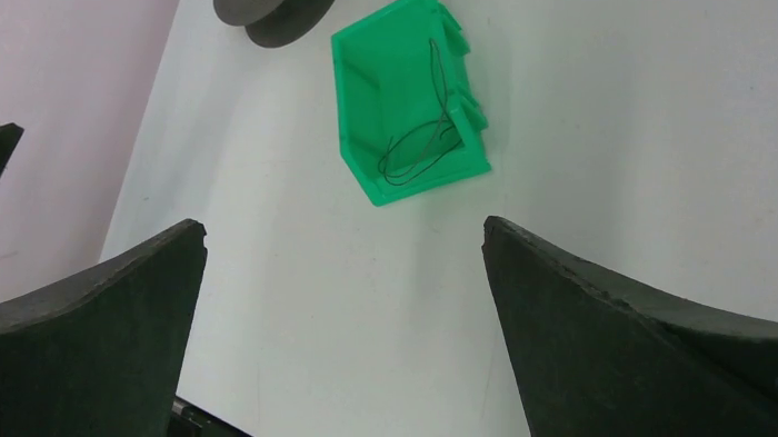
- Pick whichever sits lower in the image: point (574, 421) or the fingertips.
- Point (574, 421).
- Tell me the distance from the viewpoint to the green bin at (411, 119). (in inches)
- 19.9 in.
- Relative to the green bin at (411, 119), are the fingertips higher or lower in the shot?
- Lower.
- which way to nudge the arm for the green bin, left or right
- Right.
